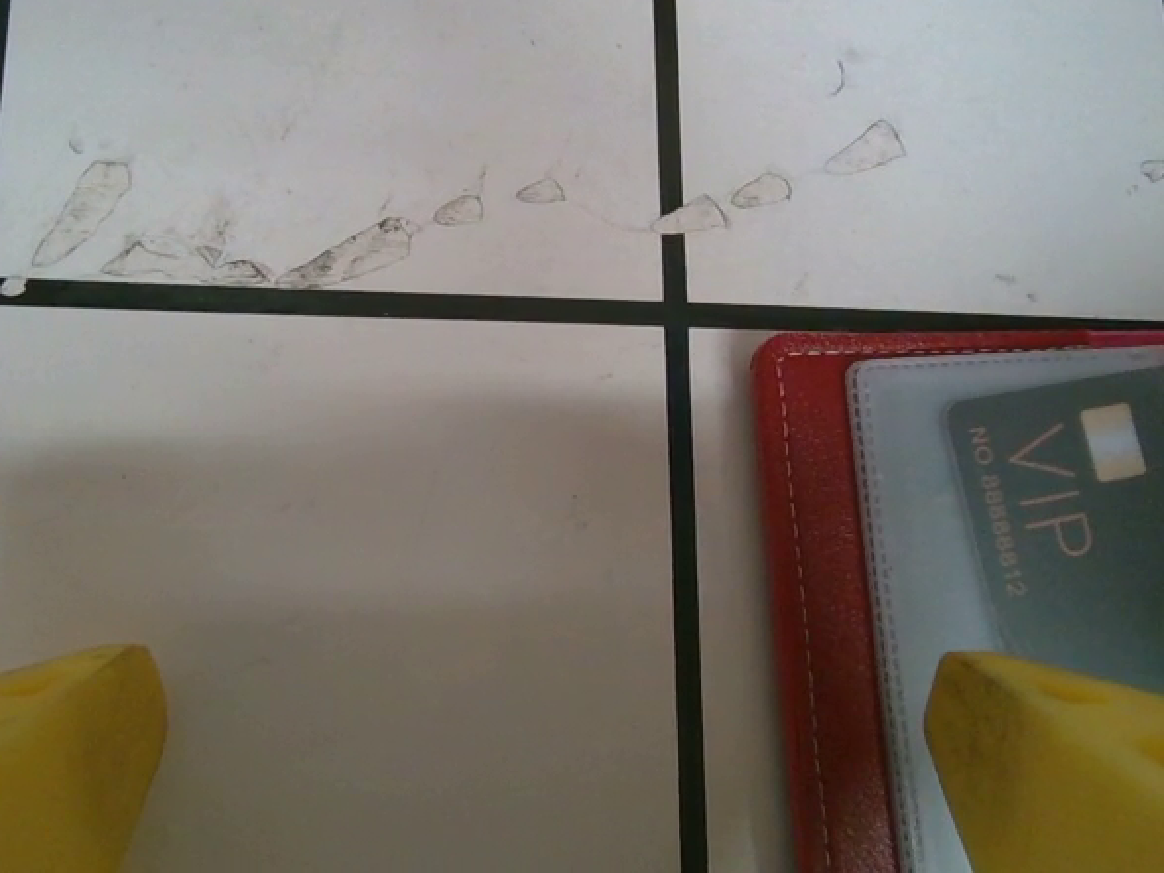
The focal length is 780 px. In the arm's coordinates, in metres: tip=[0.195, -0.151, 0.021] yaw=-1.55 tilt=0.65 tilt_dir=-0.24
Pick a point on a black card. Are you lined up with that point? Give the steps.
Black card: pixel (1064, 460)
Where the gripper would land if lowered vertically: (523, 667)
Offset right in the image ≈ 0.080 m
Offset up in the image ≈ 0.029 m
Image right, in the arm's axes = (cos(yaw), sin(yaw)) = (cos(-1.55), sin(-1.55)) = (0.021, -1.000)
Image up, in the arm's axes = (-sin(yaw), cos(yaw)) = (1.000, 0.021)
Move = offset right · image right + offset up · image up = 0.080 · (0.021, -1.000) + 0.029 · (1.000, 0.021) = (0.031, -0.079) m
Target = tip + move = (0.195, -0.151) + (0.031, -0.079) = (0.226, -0.230) m
Length of the move = √(0.031² + (-0.079)²) = 0.085 m
Lined up (within 0.02 m)? 0.085 ≥ 0.02, so no
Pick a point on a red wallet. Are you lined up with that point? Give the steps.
Red wallet: pixel (824, 627)
Where the gripper would land if lowered vertically: (523, 667)
Offset right in the image ≈ 0.041 m
Offset up in the image ≈ 0.005 m
Image right, in the arm's axes = (cos(yaw), sin(yaw)) = (cos(-1.55), sin(-1.55)) = (0.021, -1.000)
Image up, in the arm's axes = (-sin(yaw), cos(yaw)) = (1.000, 0.021)
Move = offset right · image right + offset up · image up = 0.041 · (0.021, -1.000) + 0.005 · (1.000, 0.021) = (0.006, -0.041) m
Target = tip + move = (0.195, -0.151) + (0.006, -0.041) = (0.201, -0.192) m
Length of the move = √(0.006² + (-0.041)²) = 0.041 m
Lined up (within 0.02 m)? 0.041 ≥ 0.02, so no
